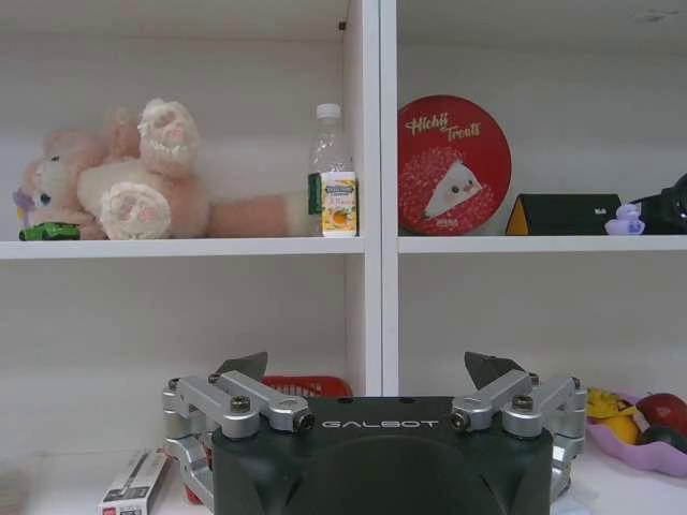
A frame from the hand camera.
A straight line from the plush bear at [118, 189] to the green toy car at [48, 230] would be 11.8 cm long.
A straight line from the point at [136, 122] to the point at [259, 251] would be 30.1 cm long.
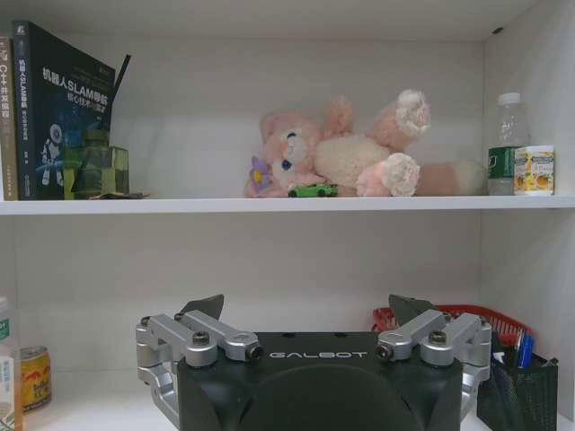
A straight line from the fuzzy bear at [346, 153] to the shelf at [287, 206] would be 18.1 cm long.
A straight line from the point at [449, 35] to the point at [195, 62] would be 50.7 cm long.
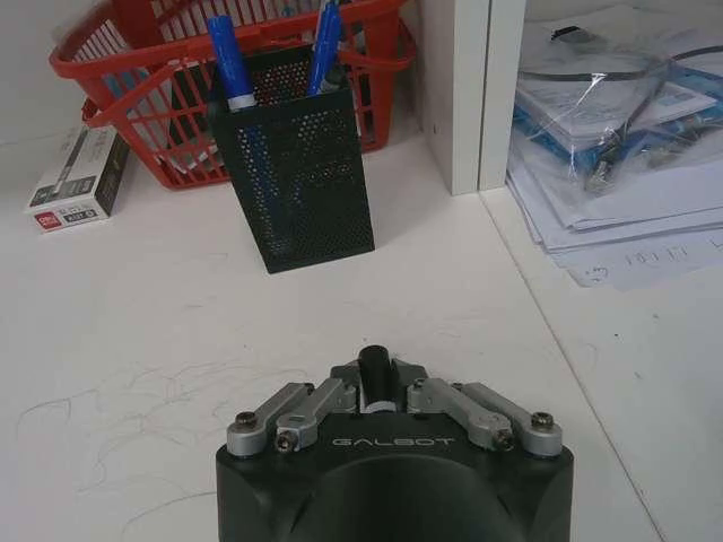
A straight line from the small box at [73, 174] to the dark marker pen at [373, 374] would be 32.8 cm long.
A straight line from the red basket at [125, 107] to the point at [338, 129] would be 16.9 cm long.
